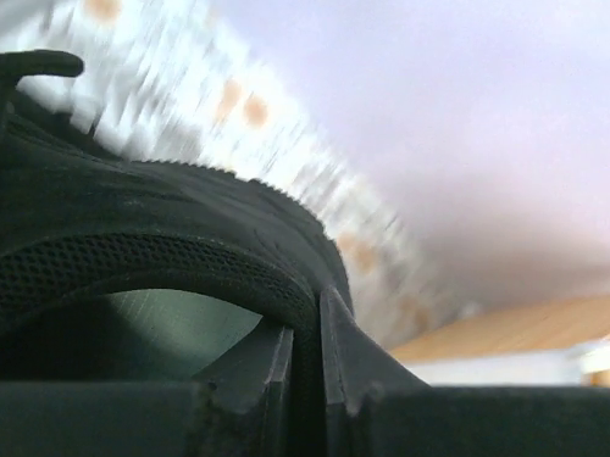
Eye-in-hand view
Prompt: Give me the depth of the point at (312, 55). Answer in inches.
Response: 24.4 inches

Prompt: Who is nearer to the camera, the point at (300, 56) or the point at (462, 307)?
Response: the point at (300, 56)

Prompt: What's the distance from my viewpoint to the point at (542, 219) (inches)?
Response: 25.2 inches

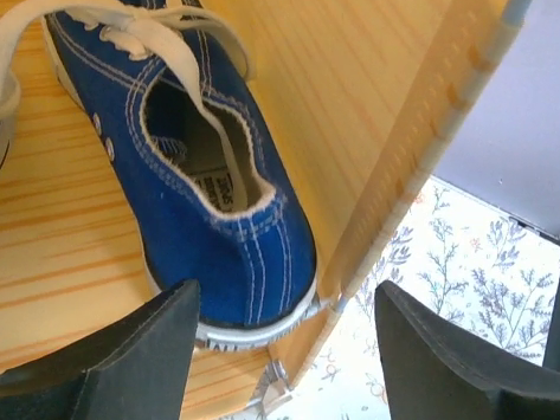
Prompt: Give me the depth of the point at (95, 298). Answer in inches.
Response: 7.2 inches

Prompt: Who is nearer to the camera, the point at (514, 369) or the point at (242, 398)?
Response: the point at (514, 369)

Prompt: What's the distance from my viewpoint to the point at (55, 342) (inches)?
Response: 6.7 inches

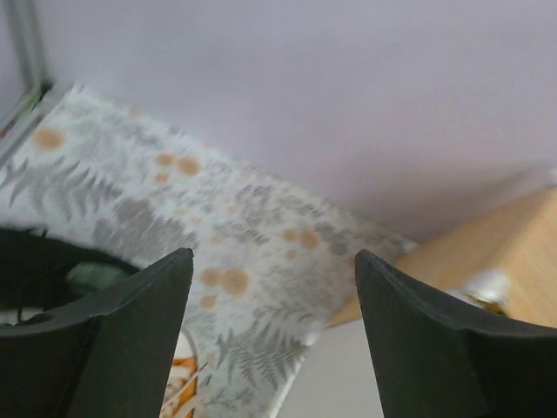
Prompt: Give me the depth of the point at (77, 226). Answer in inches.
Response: 18.9 inches

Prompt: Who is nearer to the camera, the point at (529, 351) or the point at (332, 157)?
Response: the point at (529, 351)

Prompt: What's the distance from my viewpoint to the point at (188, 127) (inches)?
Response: 24.2 inches

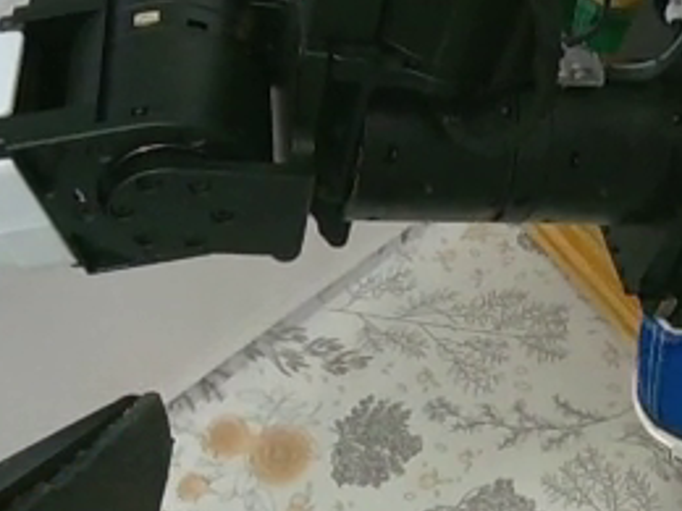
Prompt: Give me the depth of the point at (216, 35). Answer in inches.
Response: 11.3 inches

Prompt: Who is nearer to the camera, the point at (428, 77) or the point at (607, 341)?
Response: the point at (428, 77)

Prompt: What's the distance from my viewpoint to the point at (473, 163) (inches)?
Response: 11.7 inches

